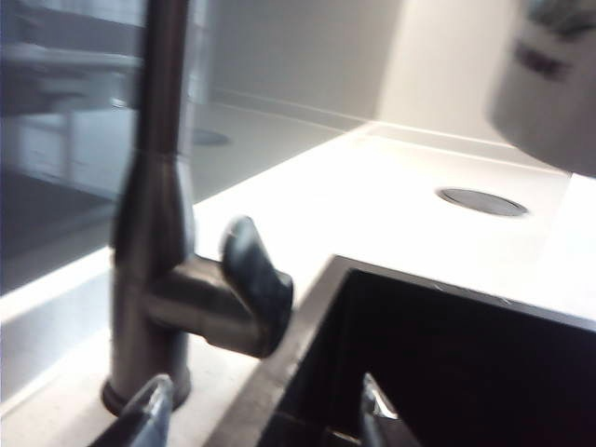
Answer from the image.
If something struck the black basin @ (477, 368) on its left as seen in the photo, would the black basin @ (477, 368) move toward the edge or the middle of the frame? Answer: the edge
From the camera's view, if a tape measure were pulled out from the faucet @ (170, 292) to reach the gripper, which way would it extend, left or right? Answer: right
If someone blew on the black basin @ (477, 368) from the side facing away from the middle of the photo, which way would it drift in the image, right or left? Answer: left
